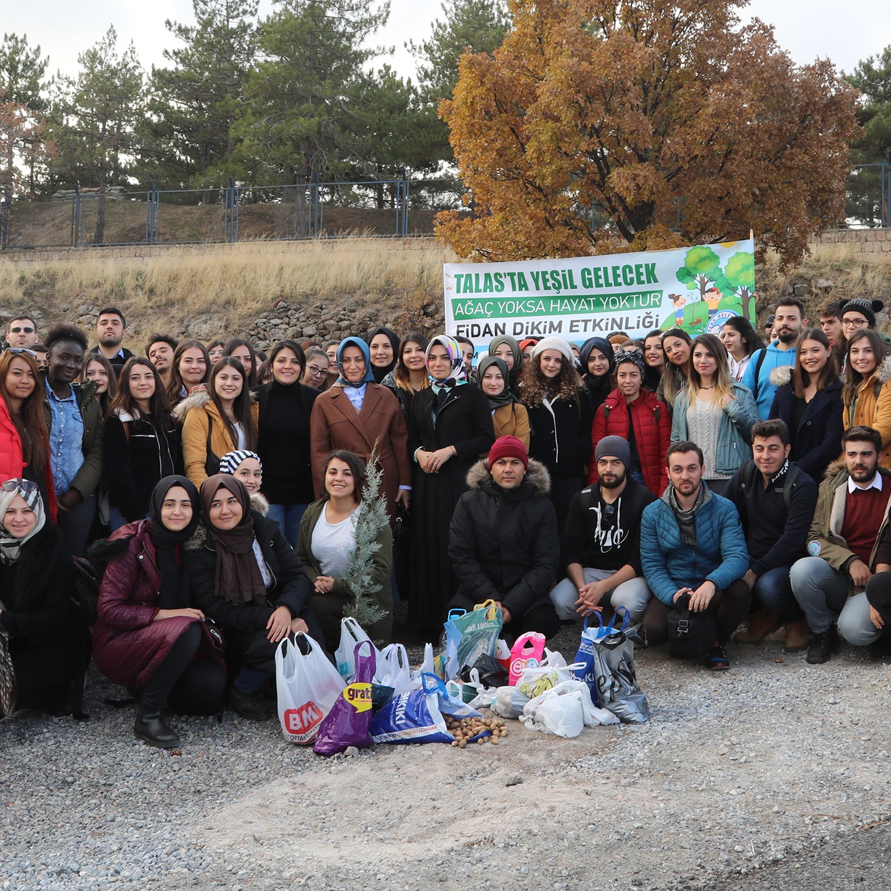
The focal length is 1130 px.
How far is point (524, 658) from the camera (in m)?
6.113
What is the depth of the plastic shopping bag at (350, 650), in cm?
579.3
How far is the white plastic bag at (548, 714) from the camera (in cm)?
552.7
